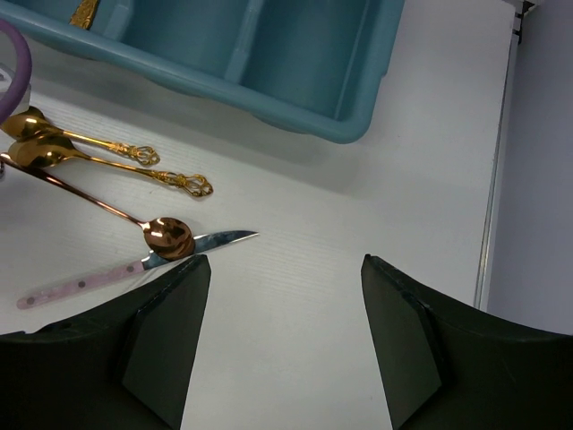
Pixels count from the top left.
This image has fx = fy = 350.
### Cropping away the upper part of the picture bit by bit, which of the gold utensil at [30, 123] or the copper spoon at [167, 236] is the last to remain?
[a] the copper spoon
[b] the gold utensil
a

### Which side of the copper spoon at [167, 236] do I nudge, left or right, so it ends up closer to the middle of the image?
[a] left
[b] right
a

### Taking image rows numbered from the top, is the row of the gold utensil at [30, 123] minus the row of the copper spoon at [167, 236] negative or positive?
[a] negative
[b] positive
a

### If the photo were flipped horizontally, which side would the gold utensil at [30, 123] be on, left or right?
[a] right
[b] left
a

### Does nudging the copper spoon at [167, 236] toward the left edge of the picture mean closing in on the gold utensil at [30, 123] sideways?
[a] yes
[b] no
a

